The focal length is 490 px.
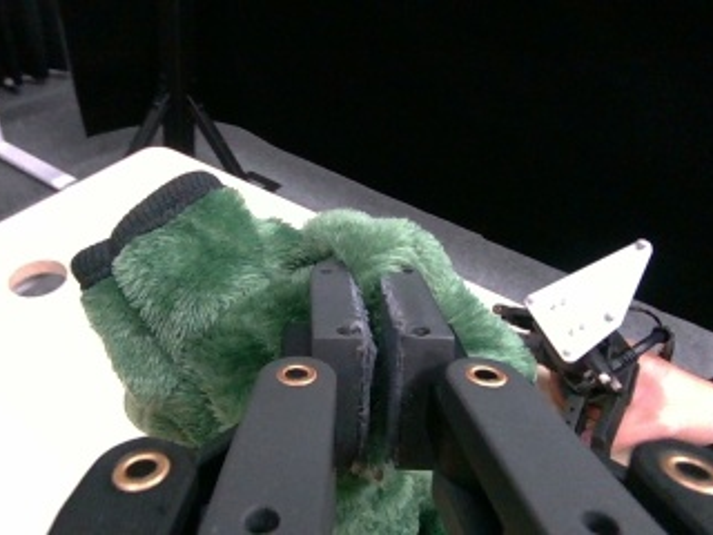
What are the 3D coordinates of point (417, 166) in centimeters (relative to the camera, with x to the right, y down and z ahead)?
(14.4, -24.3, 117.4)

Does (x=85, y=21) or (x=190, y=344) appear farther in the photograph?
(x=85, y=21)

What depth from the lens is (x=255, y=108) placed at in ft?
4.647

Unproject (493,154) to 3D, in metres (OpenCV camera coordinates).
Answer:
(0.290, -0.240, 1.057)

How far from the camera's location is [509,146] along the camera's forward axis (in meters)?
1.028

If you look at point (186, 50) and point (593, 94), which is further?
point (186, 50)

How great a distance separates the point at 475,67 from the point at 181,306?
1012mm

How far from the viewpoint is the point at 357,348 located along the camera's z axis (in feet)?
0.265

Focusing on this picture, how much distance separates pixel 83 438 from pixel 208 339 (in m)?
0.269

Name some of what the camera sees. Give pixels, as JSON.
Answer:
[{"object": "black ribbed cuff", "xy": [139, 221]}]

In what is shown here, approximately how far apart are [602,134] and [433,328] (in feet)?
3.221

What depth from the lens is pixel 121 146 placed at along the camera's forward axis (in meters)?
1.746

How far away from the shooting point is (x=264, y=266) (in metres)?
0.126

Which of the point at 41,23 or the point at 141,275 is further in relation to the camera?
the point at 41,23

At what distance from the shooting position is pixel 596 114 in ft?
3.002

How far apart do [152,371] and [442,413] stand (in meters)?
0.074

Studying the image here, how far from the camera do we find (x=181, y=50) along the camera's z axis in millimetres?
1396

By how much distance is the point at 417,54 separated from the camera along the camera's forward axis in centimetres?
104.7
